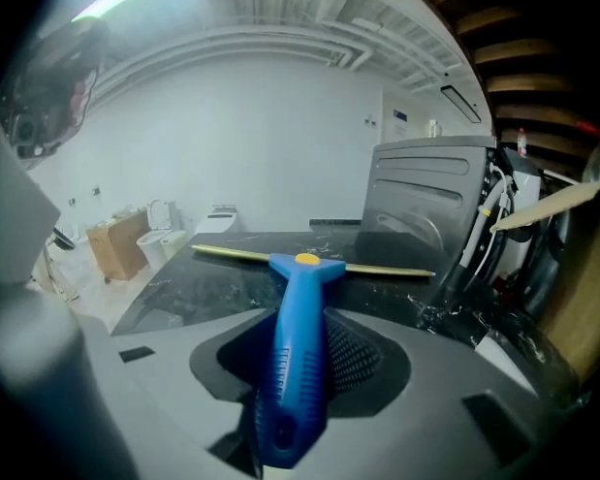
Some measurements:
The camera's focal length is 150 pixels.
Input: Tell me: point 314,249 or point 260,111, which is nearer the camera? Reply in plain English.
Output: Closer: point 314,249
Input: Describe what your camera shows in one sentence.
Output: A blue T-shaped tool with a long yellowish edge is in front of a shiny dark surface with pale marks, with a grey metal appliance to the right and a toilet and a brown box by a white wall in the background.
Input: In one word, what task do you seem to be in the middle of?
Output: Cleaning
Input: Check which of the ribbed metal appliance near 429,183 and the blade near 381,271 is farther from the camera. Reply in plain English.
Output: The ribbed metal appliance is more distant.
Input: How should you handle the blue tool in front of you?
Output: Hold it firmly by its ridged handle and keep the long, thin edge flat against the surface.
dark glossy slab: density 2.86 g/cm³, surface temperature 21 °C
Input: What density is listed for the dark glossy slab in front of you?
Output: 2.86 g/cm³
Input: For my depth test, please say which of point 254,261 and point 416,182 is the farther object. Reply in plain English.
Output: That's point 416,182.
